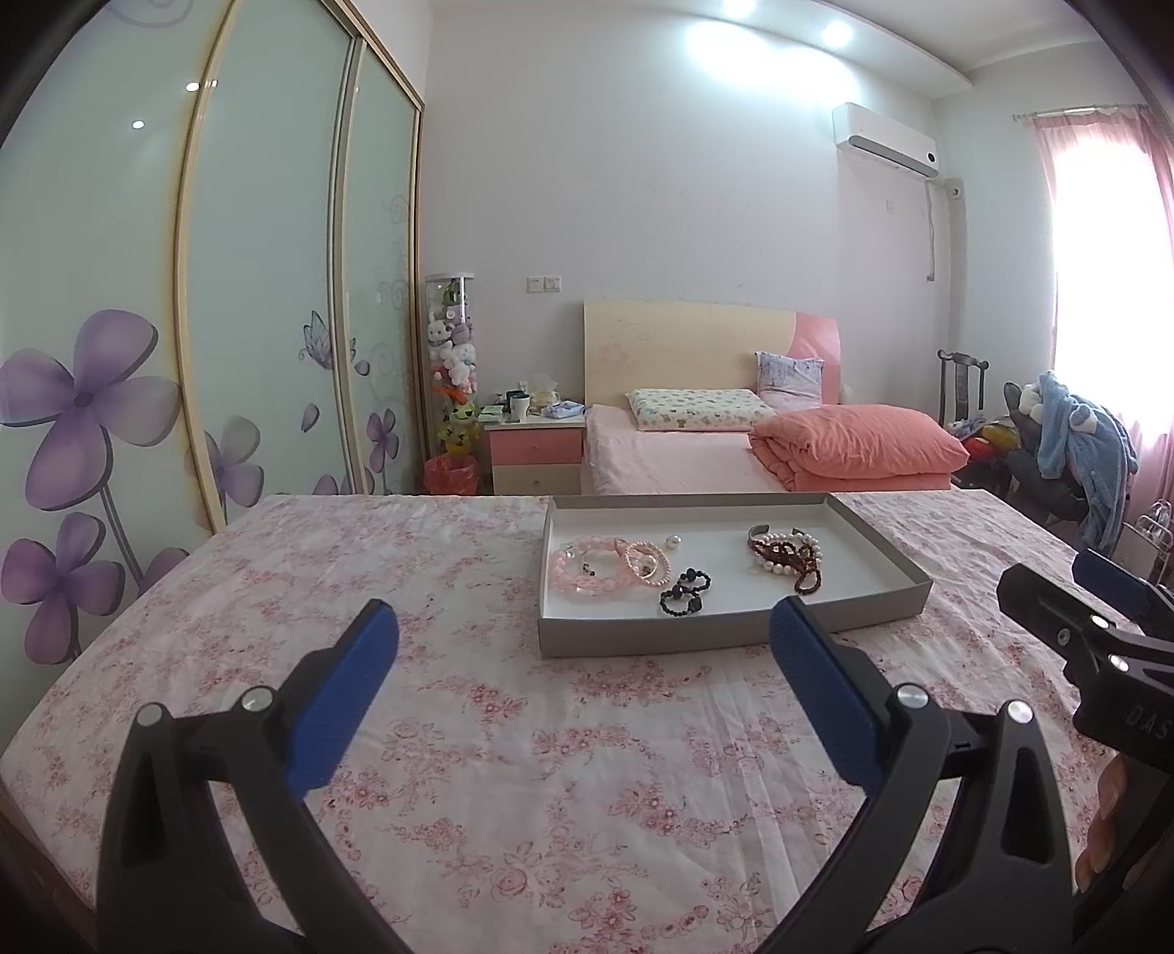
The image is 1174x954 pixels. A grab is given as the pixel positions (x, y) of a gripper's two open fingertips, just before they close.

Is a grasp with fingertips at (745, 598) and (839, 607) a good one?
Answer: No

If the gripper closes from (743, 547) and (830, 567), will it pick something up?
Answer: Yes

